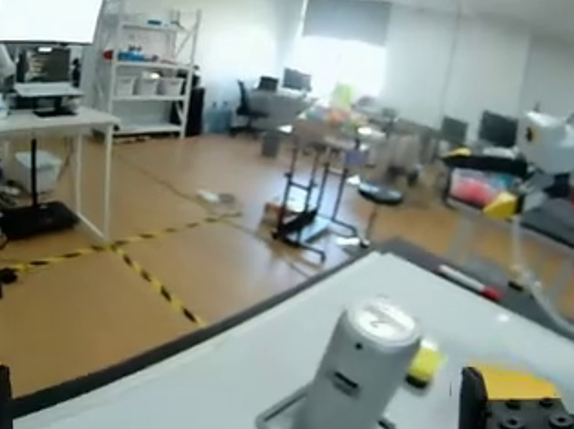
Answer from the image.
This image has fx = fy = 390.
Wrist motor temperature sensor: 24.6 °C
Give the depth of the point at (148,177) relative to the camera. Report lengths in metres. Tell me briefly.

The camera is 3.27 metres from the point at (148,177).

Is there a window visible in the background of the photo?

Yes, there is a bright window in the background.

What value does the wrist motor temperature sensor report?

24.6 °C

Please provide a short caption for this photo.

Robot's view of a bright laboratory workspace

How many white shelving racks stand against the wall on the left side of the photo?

There is one white shelving rack.

